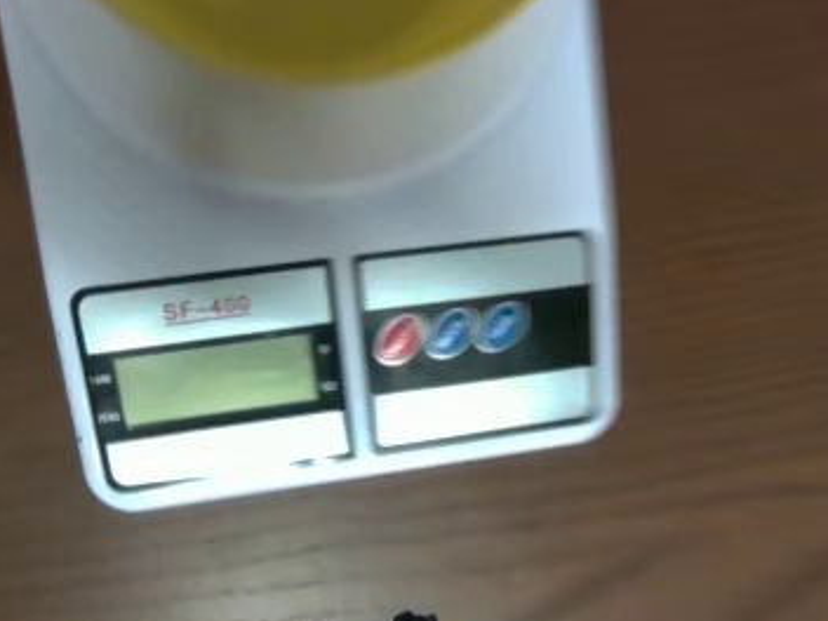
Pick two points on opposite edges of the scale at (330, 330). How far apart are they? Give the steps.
True span ≈ 15.2 cm
Opposite edges: (41, 247), (613, 199)
Span in the image = sqrt((613 - 41)^2 + (247 - 199)^2) = 574 px
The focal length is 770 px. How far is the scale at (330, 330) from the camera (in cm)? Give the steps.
Distance = focal length * true span / span in the image = 770 * 15.2 / 574 = 20.4 cm
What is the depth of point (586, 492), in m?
0.243
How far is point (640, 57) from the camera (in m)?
0.229
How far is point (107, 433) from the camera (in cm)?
20.3
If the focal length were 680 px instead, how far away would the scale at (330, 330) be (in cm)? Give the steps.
Distance = focal length * true span / span in the image = 680 * 15.2 / 574 = 18.0 cm
